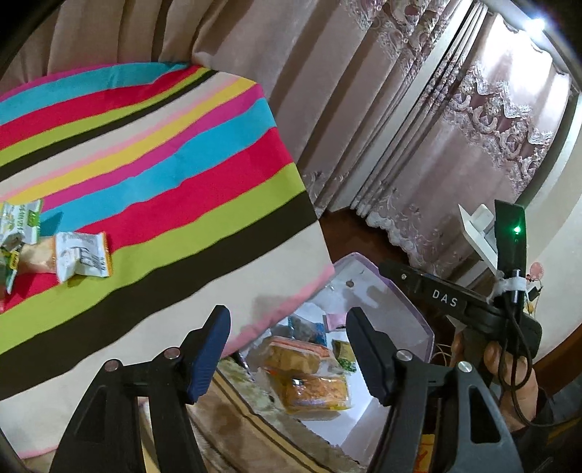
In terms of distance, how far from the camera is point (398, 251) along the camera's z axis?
5.542 ft

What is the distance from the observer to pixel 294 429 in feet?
0.43

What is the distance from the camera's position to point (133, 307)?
165 mm

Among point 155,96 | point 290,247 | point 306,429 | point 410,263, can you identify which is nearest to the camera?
point 306,429

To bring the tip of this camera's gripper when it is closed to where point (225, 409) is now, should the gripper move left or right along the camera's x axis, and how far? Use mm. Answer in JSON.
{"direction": "left", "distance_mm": 44}

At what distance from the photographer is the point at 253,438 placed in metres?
0.11

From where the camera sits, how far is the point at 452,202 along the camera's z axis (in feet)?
3.94

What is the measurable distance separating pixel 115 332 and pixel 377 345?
0.20 m

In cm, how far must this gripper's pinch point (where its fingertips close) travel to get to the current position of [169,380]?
8.3

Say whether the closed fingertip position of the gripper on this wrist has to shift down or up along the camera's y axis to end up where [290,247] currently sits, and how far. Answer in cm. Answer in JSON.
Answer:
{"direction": "up", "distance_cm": 3.9}

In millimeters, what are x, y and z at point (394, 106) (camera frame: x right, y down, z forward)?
(580, -785, 939)

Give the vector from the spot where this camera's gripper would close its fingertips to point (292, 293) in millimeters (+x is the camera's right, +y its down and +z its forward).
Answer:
(6, 14, 122)

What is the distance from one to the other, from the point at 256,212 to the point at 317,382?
260 millimetres

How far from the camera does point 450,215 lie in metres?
1.24

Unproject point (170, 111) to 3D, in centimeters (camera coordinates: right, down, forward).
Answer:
(-22.6, -26.9, 32.8)

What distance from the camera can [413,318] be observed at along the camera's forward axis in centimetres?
37.7

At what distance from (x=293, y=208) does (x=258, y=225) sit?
5.1 centimetres

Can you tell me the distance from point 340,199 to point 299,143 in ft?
2.72

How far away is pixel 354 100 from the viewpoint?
0.70 meters

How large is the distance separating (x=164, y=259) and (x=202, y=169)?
0.15 m

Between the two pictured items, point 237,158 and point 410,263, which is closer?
point 237,158

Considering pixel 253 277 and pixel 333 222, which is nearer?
pixel 253 277

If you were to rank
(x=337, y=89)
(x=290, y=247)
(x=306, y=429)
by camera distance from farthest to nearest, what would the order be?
1. (x=337, y=89)
2. (x=290, y=247)
3. (x=306, y=429)

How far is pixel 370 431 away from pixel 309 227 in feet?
1.13

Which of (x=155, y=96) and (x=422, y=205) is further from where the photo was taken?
(x=422, y=205)

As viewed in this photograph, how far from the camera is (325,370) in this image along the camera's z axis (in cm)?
34.0

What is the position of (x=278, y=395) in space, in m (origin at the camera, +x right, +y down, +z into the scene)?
(-0.013, 0.208, 0.274)
